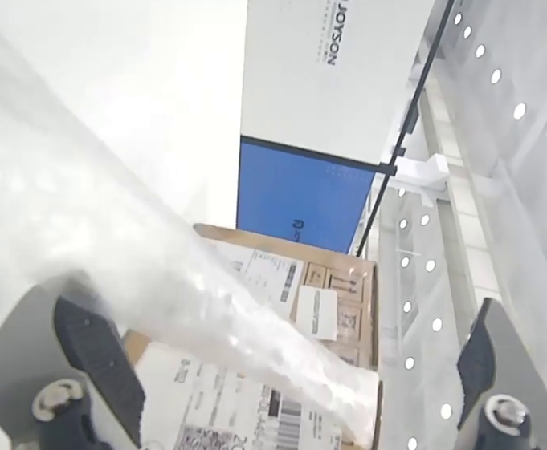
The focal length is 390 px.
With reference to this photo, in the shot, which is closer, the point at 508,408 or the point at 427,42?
the point at 508,408

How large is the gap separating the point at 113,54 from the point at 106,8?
0.018 meters

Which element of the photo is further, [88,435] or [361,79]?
[361,79]

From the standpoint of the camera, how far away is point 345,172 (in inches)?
102.33

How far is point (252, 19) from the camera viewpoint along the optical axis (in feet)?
7.275

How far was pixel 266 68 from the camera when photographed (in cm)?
235.3

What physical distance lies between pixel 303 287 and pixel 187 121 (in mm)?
149

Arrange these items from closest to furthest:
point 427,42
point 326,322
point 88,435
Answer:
point 88,435
point 326,322
point 427,42

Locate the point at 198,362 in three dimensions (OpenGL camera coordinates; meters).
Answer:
(-0.047, -0.086, -0.233)

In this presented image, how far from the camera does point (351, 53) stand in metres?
2.190

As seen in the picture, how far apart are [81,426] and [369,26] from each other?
2.350 m

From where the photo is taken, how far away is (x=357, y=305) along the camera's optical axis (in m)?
0.292

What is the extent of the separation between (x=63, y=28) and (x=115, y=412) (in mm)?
137

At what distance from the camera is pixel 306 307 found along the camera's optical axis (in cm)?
28.3

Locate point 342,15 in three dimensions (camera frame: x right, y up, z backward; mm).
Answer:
(355, 1074, -2099)

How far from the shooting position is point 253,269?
310mm

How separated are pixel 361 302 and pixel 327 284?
0.031 m

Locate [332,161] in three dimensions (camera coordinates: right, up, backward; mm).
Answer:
(386, 411, -2573)

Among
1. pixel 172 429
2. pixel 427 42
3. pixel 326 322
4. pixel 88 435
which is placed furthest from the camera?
pixel 427 42

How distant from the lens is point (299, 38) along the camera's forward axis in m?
2.215

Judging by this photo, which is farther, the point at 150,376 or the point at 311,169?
the point at 311,169

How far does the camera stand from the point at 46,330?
0.082 meters
